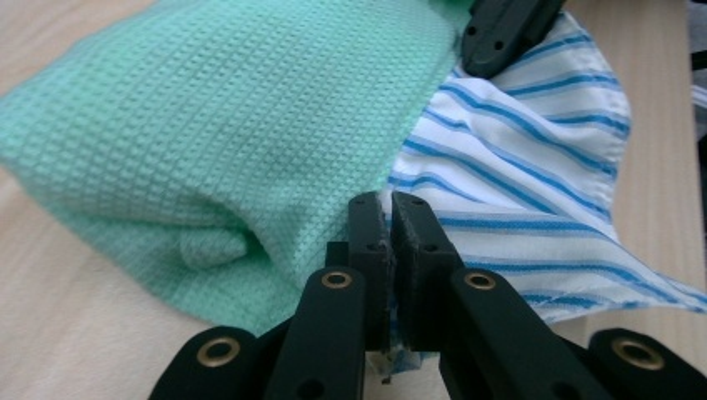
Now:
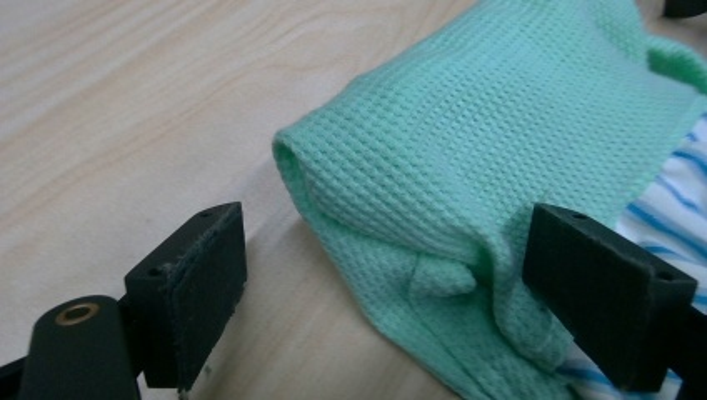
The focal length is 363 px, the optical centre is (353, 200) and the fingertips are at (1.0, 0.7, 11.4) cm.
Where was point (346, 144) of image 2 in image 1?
[43, 124]
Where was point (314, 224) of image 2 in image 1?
[56, 217]
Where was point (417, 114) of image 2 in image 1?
[132, 78]
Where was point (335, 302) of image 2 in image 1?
[116, 290]
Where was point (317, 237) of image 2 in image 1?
[66, 231]
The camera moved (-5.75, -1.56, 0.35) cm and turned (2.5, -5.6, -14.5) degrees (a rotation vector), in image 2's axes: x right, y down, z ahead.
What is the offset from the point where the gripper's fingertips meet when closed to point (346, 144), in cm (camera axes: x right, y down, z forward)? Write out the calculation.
Match in image 1: (43, 124)
Lens distortion: small
Corrected for the turn = (43, 124) rotated by (-2.5, 5.6, 14.5) degrees = (126, 80)
Shift in x = 126 − 346 = -220 px
Pixels from centre = 126 − 353 = -227 px
Depth = (focal length × move right − pixels from centre × move ahead) / shift = (363 × (-5.75) − (-227) × 0.35) / (-220) = (-2087.25 − (-79.45)) / (-220) = -2007.8 / (-220) = 9.1 cm
Right of the camera = (x − centre x) × depth / focal length = (346 − 353) × 9.1 / 363 = -0.2 cm
Down from the camera = (y − centre y) × depth / focal length = (144 − 200) × 9.1 / 363 = -1.4 cm
Offset = (right, down, depth) − fingertips = (-0.2, -1.4, 9.1) − (1.0, 0.7, 11.4) = (-1.2, -2.1, -2.3) cm
Between the fingers? no
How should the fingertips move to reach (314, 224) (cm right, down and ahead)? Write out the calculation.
Match in image 1: (56, 217)
Lens distortion: small
Corrected for the turn = (56, 217) rotated by (-2.5, 5.6, 14.5) degrees = (114, 166)
Shift in x = 114 − 314 = -200 px
Pixels from centre = 114 − 353 = -239 px
Depth = (focal length × move right − pixels from centre × move ahead) / shift = (363 × (-5.75) − (-239) × 0.35) / (-200) = (-2087.25 − (-83.65)) / (-200) = -2003.6 / (-200) = 10.0 cm
Right of the camera = (x − centre x) × depth / focal length = (314 − 353) × 10.0 / 363 = -1.1 cm
Down from the camera = (y − centre y) × depth / focal length = (224 − 200) × 10.0 / 363 = 0.7 cm
Offset = (right, down, depth) − fingertips = (-1.1, 0.7, 10.0) − (1.0, 0.7, 11.4) = (-2.1, 0.0, -1.4) cm
Between the fingers? maybe
